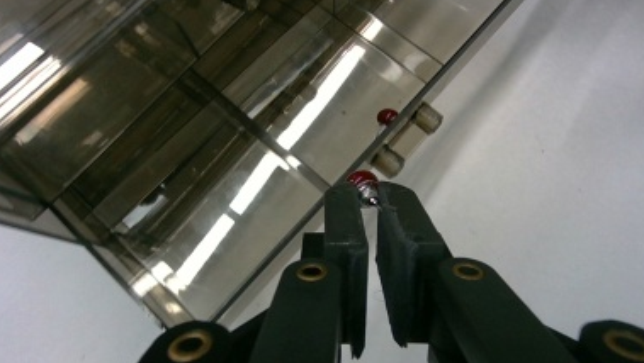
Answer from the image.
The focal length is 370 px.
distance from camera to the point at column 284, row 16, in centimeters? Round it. It's 17 cm away.
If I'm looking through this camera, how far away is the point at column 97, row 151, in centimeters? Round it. Roughly 13 cm from the viewpoint.
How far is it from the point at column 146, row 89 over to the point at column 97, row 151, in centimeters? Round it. The distance is about 3 cm.
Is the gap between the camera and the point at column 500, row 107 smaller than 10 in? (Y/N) Y.
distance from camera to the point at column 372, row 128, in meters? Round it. Its depth is about 0.20 m.
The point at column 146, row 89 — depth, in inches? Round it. Roughly 5 in from the viewpoint.
